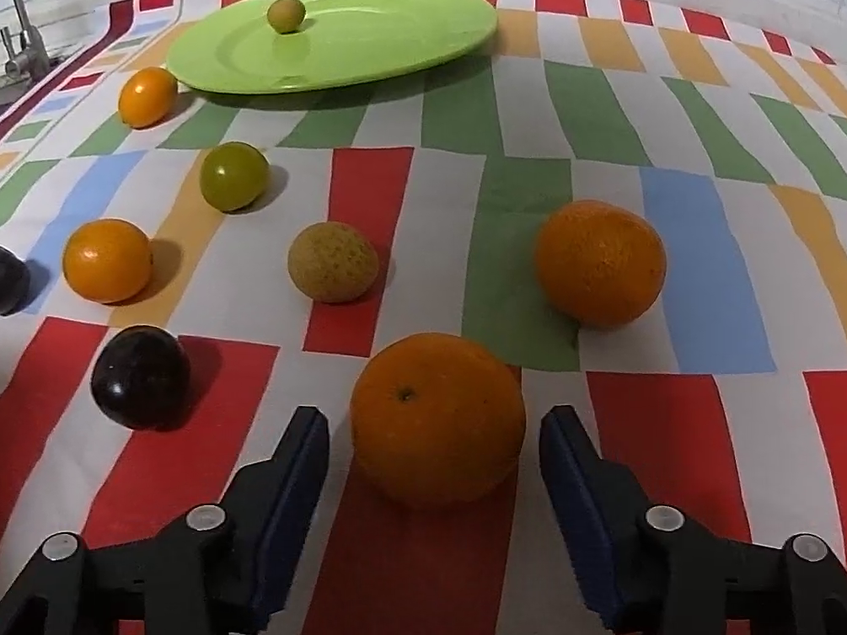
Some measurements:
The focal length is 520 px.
Query: Moving at the same steady speed straight from the camera, which could the gripper reach last, the orange fruit located at (437,413) or the small brown round fruit located at (330,260)?
Result: the small brown round fruit
Query: Were the orange fruit located at (437,413) and the green fruit located at (232,169) swapped, would the camera then see the orange fruit located at (437,413) to the right or left of the green fruit located at (232,169)?
Result: left
Query: If objects are stored in an array ordered by image column, with index 0 at the left, which gets the last index: the green fruit located at (232,169) or the orange fruit located at (437,413)?
Result: the orange fruit
Query: If the robot collected items in top-down order as shown in the photo, which of the small brown round fruit located at (330,260) or the orange fruit located at (437,413) would be collected earlier?
Result: the small brown round fruit
